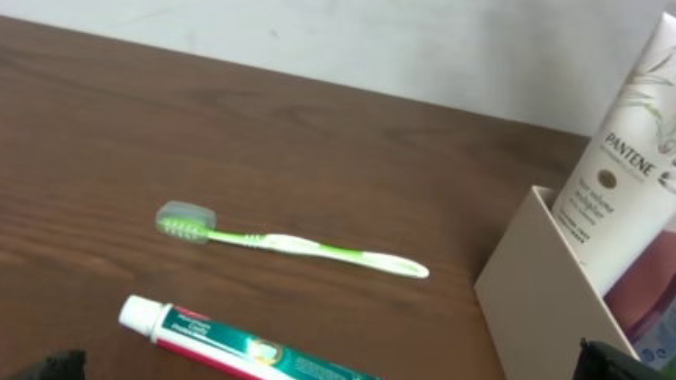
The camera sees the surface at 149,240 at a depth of 325 mm.
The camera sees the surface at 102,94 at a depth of 453 mm.
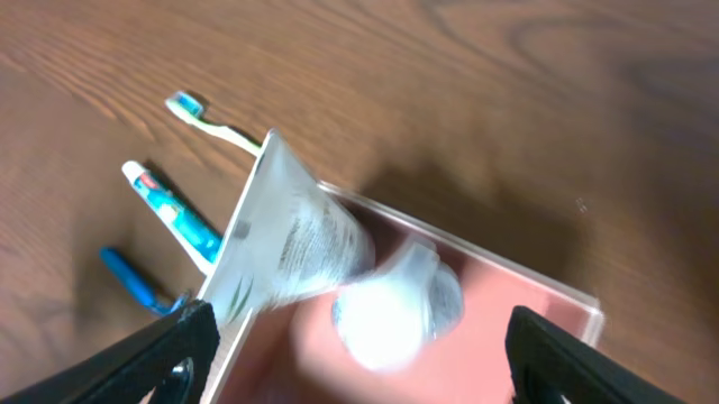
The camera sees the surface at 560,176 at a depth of 307 mm.
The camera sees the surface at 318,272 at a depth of 200 mm.
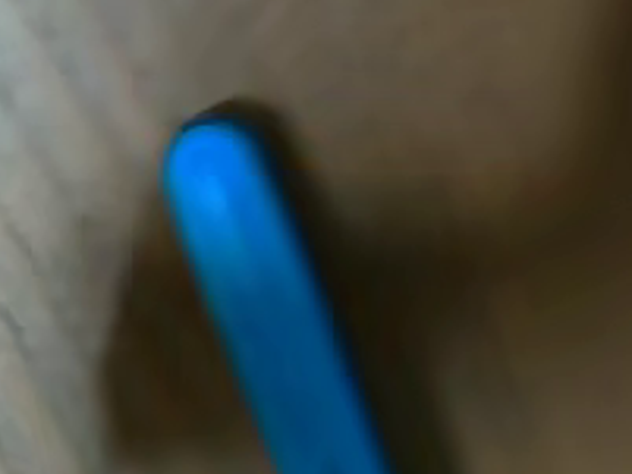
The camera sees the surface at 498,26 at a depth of 111 mm.
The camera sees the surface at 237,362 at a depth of 114 mm.
